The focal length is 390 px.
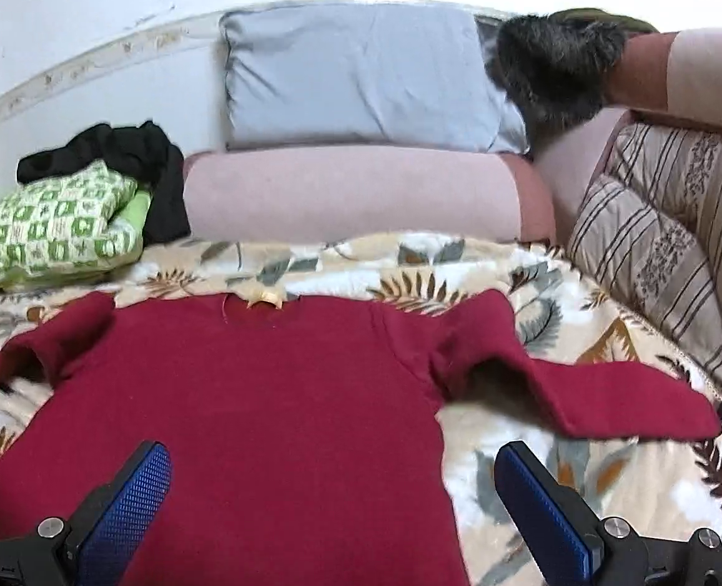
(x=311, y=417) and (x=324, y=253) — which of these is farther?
(x=324, y=253)

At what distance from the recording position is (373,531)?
0.191 m

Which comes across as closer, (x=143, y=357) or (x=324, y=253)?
(x=143, y=357)

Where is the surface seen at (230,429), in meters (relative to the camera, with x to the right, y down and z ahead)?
(-0.099, 0.103, 0.268)

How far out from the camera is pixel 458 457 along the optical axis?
255 mm

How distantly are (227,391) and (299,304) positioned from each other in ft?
0.595

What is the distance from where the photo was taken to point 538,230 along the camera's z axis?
67.3 cm

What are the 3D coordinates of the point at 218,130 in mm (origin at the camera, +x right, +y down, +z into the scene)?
(-334, -403, 834)

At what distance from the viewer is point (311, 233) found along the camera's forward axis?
650mm

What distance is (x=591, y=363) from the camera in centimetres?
36.3

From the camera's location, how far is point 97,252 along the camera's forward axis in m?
0.513

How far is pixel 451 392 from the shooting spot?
0.310m

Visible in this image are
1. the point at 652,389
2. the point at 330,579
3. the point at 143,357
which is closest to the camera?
the point at 330,579

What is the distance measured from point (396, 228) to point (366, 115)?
0.845 feet

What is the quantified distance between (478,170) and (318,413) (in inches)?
22.93

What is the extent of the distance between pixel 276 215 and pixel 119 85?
659 mm

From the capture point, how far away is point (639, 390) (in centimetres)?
28.3

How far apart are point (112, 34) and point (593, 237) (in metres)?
1.240

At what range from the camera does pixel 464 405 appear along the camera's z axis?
1.007 feet

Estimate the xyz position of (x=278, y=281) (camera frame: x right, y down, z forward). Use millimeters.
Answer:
(-112, -16, 520)

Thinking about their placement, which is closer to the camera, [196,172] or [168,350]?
[168,350]

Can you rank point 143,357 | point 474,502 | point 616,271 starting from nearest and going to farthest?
point 474,502 < point 143,357 < point 616,271

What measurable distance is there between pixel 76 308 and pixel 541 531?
44.5 centimetres
